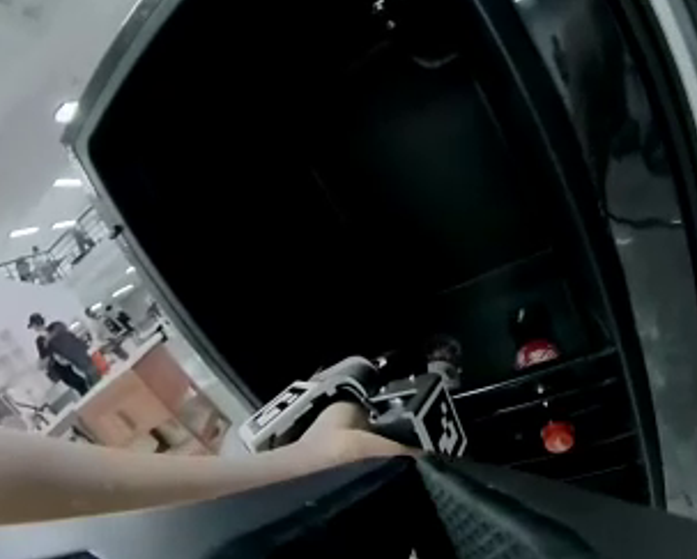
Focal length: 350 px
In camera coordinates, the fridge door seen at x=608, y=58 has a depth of 0.09 m.
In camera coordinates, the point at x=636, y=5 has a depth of 0.07 m.
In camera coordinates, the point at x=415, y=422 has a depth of 0.19 m.
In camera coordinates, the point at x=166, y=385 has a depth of 2.12 m.
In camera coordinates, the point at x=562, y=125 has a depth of 0.14 m.
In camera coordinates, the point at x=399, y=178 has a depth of 0.51 m.
